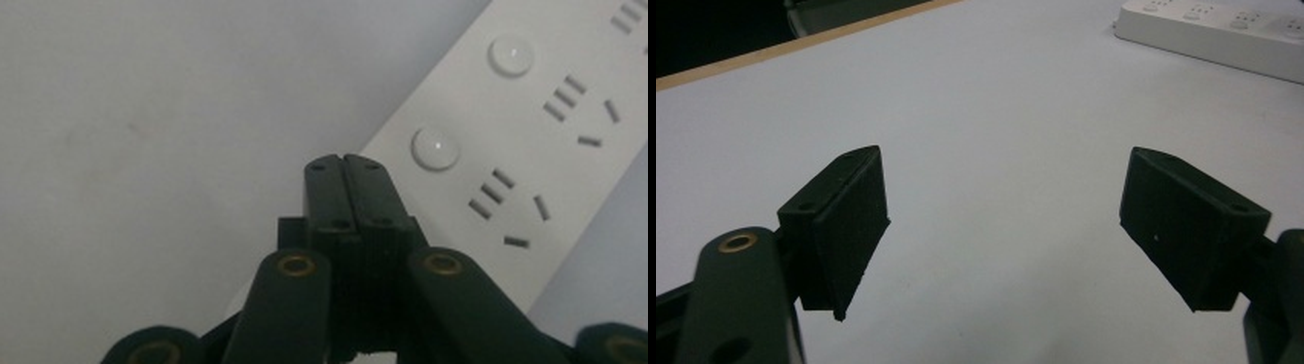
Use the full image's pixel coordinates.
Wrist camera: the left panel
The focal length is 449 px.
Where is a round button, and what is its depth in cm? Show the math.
Pixel: (433, 149)
Opposite edges: (411, 141), (456, 161)
Span in the image = √((456 - 411)² + (161 - 141)²) = 49 px
True span ≈ 1.5 cm
Depth = focal length × true span / span in the image = 449 × 1.5 / 49 = 13.7 cm
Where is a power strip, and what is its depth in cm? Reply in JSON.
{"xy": [564, 114], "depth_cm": 14.3}
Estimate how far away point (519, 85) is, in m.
0.145
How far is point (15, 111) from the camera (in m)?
0.168
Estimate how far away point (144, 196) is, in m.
0.163
